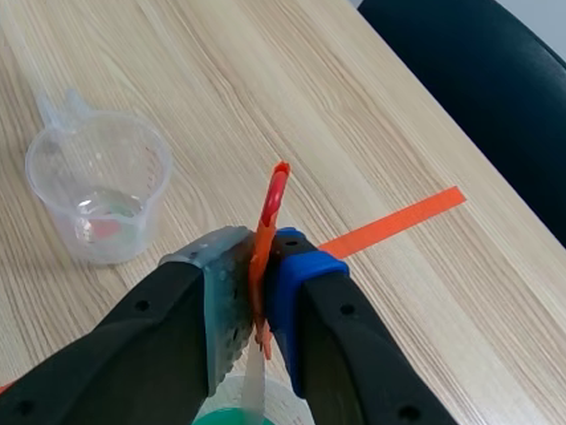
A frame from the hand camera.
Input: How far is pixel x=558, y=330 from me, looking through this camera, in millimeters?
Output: Roughly 453 mm from the viewpoint.
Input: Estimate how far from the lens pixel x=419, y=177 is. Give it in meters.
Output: Roughly 0.522 m.
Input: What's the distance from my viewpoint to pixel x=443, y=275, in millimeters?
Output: The depth is 462 mm.
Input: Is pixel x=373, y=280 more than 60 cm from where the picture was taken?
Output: No
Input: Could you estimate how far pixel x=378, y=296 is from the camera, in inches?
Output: 17.2 in.
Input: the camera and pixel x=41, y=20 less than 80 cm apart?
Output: Yes
